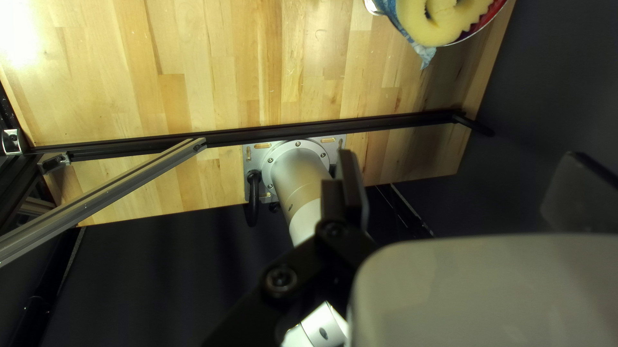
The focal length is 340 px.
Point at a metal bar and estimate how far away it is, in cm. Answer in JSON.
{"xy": [87, 151], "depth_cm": 49.4}
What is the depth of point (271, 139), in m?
0.576
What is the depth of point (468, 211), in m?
0.741
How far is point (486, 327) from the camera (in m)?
0.060
